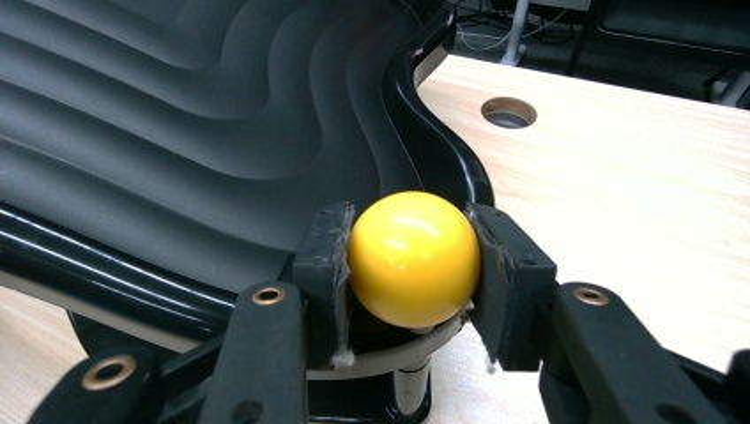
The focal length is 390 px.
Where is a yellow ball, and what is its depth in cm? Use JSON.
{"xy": [414, 257], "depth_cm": 8.2}
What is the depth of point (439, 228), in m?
0.086
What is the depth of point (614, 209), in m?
0.270
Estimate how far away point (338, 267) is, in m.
0.079
